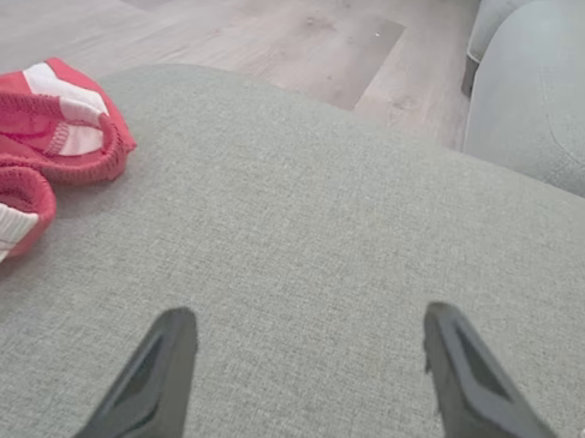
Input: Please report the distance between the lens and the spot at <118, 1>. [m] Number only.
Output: 1.689
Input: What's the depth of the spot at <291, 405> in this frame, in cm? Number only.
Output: 21.4
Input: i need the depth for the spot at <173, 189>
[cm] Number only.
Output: 31.4
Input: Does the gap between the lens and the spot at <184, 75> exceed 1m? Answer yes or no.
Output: no
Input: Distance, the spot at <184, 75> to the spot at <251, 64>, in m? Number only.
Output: 1.141
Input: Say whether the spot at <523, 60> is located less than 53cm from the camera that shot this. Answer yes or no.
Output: no
